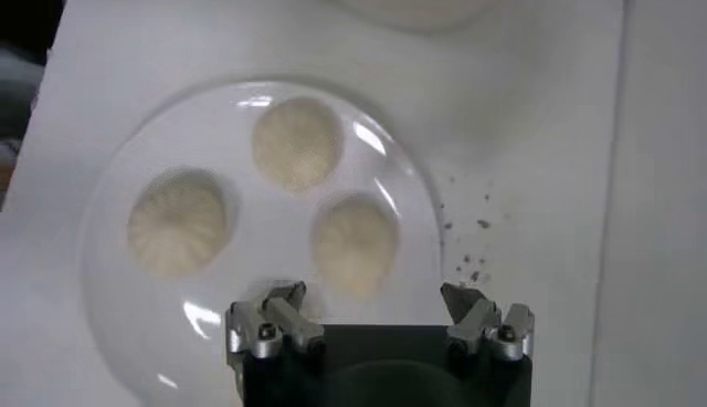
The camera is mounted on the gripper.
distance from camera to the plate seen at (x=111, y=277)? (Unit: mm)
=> 305 mm
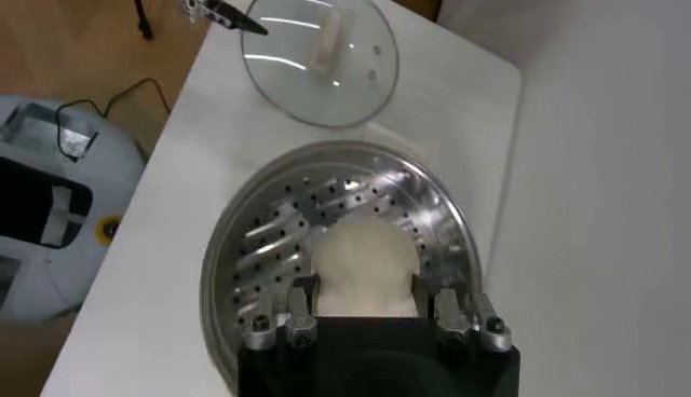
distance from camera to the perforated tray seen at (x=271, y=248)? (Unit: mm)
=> 403 mm
